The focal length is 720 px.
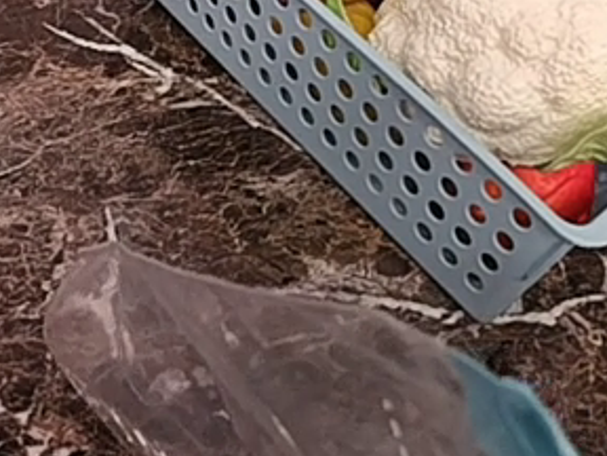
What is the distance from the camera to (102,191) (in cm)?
30.5

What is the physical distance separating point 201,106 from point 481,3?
15.5 cm

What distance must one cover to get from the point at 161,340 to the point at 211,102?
0.430ft

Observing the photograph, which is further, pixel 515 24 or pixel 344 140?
pixel 344 140

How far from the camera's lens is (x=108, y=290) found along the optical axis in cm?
27.2

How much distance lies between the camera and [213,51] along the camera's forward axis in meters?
0.354

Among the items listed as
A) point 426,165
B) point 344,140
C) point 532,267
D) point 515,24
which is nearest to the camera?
point 515,24

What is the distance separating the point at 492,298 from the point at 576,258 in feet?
0.265

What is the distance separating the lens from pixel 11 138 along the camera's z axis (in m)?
0.311

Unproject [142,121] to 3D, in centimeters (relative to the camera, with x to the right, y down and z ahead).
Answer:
(-7.6, -4.9, 33.2)

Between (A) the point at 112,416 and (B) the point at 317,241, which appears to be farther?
(B) the point at 317,241

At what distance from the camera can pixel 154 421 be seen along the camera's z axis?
0.813 ft

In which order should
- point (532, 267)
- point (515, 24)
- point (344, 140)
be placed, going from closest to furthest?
point (515, 24) < point (532, 267) < point (344, 140)

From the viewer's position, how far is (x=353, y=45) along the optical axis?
10.45 inches

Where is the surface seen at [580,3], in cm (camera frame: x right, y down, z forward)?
(9.3, -7.8, 22.7)

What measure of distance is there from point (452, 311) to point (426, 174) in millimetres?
66

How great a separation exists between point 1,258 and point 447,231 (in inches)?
7.11

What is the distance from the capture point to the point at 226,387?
26.1cm

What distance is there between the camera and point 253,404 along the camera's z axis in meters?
0.260

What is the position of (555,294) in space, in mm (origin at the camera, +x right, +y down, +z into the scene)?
(118, 31, 323)

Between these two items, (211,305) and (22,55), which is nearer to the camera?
(211,305)

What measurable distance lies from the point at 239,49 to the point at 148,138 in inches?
2.32

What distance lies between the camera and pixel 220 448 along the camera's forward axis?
0.248 metres
